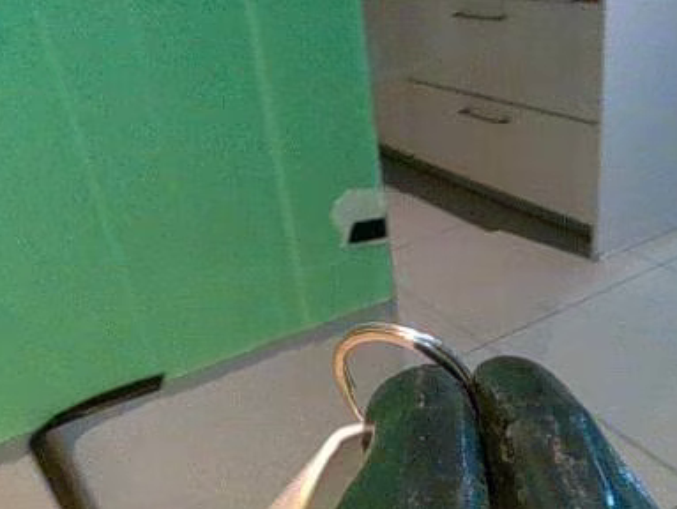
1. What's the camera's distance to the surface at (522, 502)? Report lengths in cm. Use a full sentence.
In this image, the depth of the surface at (522, 502) is roughly 6.4 centimetres.
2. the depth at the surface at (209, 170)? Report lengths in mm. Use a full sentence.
The surface at (209, 170) sits 473 millimetres from the camera.
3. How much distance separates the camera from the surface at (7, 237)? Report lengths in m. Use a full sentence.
Seen from the camera, the surface at (7, 237) lies at a depth of 0.434 metres.
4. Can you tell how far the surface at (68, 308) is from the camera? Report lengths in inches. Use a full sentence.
Relative to the camera, the surface at (68, 308) sits at a depth of 18.2 inches.
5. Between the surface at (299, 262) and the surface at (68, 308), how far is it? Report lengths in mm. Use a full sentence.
The surface at (299, 262) lies at a distance from the surface at (68, 308) of about 155 millimetres.
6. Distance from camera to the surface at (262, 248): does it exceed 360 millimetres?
Yes
